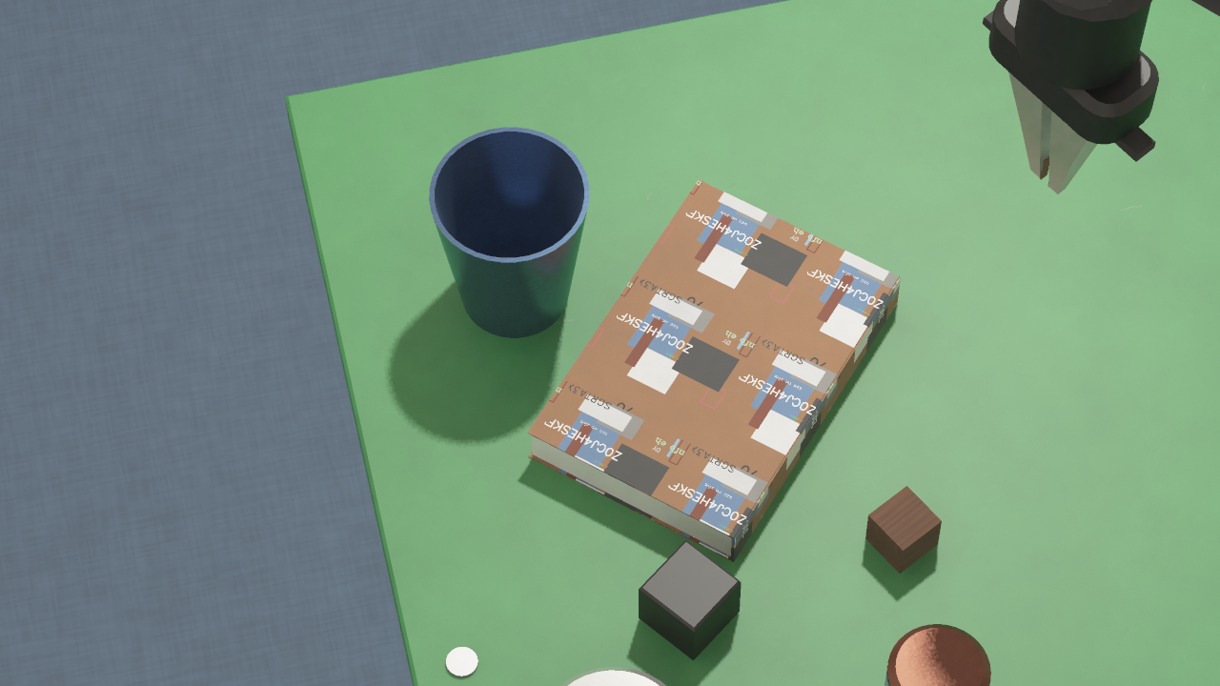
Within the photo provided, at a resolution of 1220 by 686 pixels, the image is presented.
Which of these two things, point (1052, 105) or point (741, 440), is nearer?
point (1052, 105)

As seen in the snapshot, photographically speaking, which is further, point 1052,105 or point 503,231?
point 503,231

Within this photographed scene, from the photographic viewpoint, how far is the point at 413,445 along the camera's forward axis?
202.2 cm

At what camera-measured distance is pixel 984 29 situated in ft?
7.102

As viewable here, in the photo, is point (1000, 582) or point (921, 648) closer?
point (921, 648)

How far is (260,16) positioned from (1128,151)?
59.72 inches

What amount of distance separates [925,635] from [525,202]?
39.4 centimetres

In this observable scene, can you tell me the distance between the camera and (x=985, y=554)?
198.4 centimetres

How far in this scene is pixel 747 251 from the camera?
2.052m

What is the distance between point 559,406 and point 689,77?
0.258 meters

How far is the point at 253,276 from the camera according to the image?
2932mm

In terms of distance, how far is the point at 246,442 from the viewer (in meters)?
2.853

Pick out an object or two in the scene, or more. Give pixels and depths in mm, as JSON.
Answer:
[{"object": "cup", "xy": [511, 218], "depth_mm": 2063}, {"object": "cube", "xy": [903, 529], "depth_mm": 1960}]

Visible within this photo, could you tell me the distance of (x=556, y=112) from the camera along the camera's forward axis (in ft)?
7.008

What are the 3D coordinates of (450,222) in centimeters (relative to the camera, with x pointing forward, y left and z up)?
(202.3, 9.1, 6.9)

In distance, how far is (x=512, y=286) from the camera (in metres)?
1.989

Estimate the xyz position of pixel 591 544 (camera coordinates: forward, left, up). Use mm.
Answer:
(1989, 10, -113)

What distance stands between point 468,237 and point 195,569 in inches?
32.13
